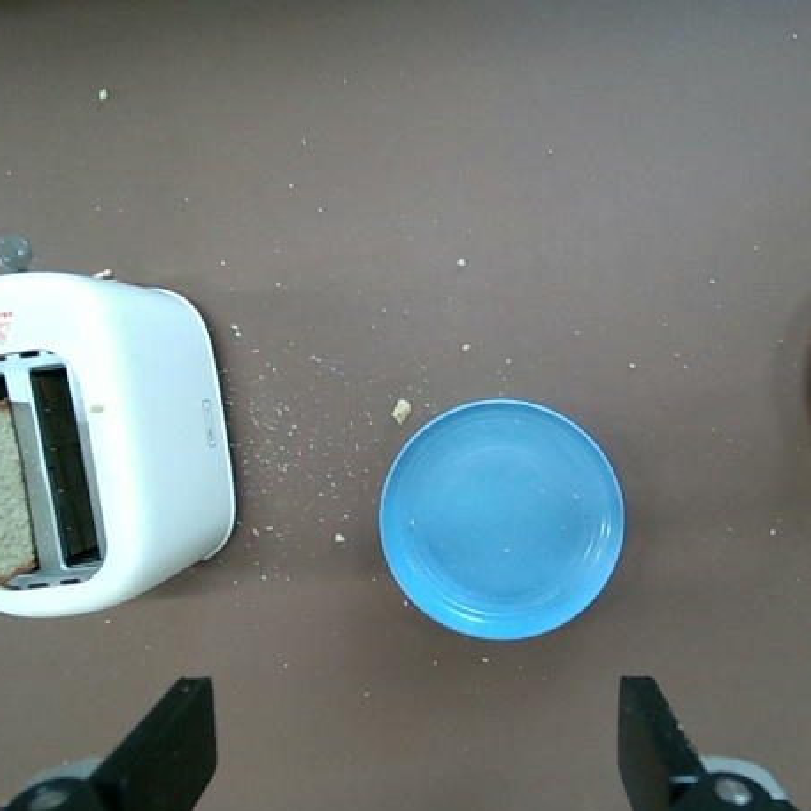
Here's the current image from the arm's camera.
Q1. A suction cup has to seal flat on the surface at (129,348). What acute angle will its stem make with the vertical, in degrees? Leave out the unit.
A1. 85

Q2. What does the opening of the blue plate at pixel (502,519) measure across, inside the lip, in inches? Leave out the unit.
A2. 7.3

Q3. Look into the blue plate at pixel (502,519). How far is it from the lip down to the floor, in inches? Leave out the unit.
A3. 0.7

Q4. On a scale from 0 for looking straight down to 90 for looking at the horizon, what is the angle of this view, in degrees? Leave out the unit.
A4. 9

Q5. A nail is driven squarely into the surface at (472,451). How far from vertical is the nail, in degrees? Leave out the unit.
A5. 9

